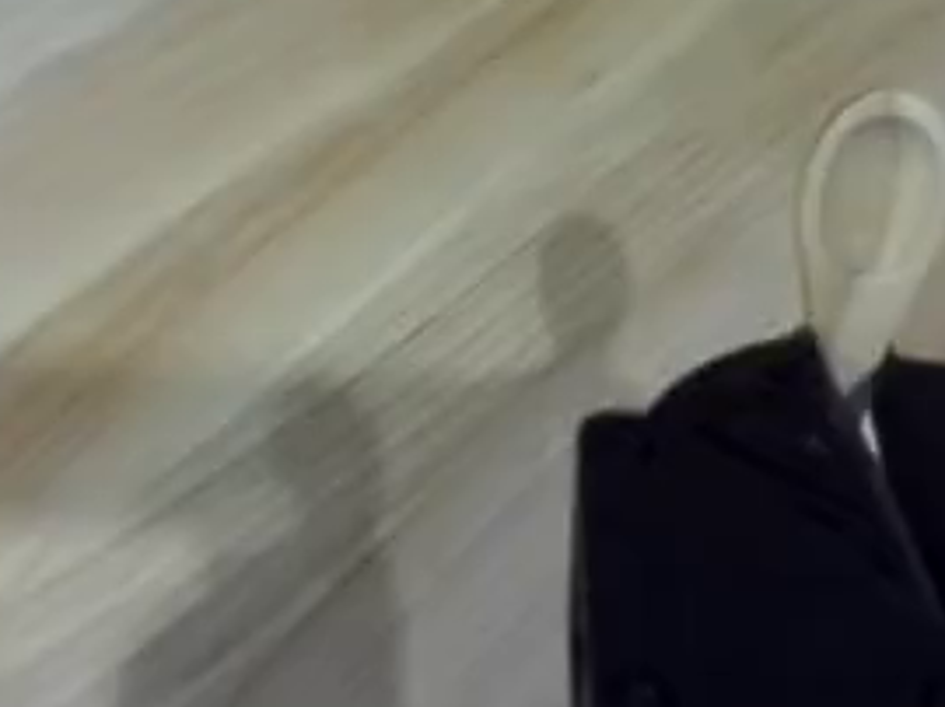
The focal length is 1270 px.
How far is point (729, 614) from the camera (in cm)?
13.5
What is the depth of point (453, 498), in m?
0.313
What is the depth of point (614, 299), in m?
0.341
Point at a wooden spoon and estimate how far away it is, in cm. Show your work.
Location: (876, 215)
Endpoints: (797, 207), (928, 266)
Size in the image = √((928 - 797)² + (266 - 207)²) = 144 px
Physical size ≈ 2.2 cm
Distance from the camera = focal length · physical size / size in the image = 1270 · 2.2 / 144 = 19.4 cm
